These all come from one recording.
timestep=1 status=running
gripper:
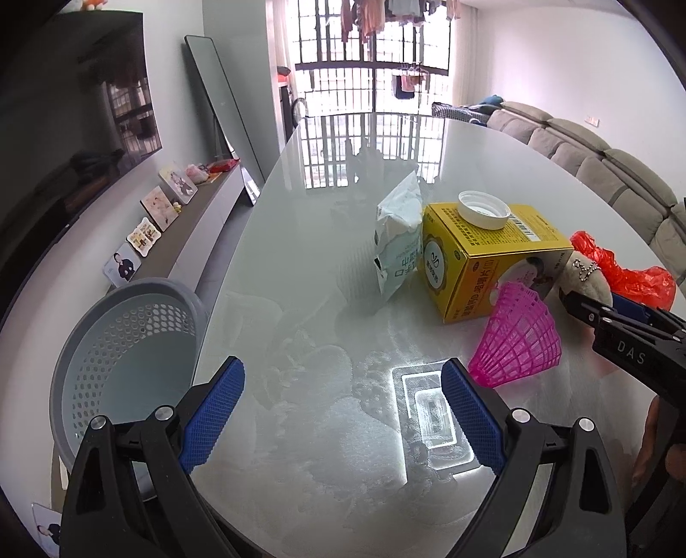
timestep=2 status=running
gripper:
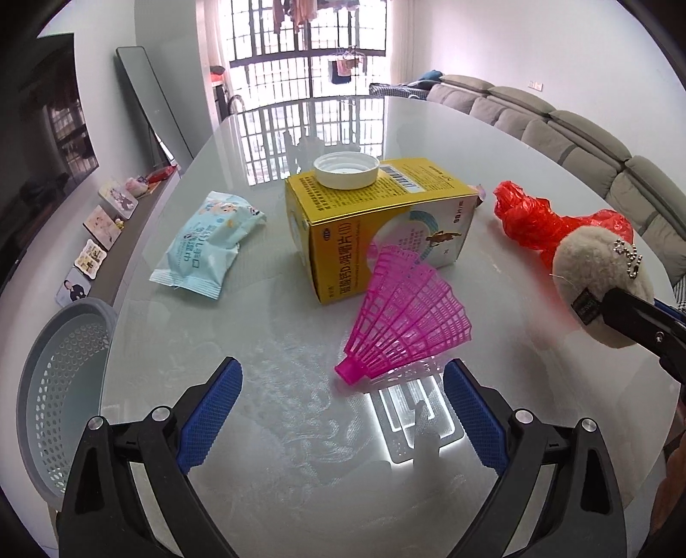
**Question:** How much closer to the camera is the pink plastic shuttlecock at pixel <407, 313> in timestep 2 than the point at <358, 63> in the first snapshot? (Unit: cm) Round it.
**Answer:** 271 cm

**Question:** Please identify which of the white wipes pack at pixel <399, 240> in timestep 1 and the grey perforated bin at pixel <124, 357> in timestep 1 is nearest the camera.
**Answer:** the white wipes pack

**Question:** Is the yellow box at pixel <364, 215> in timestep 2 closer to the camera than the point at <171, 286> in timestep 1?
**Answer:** yep

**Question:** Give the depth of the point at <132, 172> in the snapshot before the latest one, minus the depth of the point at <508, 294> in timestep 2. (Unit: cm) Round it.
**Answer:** 67 cm

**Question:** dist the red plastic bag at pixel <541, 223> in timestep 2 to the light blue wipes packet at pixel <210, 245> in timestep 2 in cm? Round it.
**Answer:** 28 cm

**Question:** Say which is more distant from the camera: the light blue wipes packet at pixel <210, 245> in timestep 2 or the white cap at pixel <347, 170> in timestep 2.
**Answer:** the light blue wipes packet

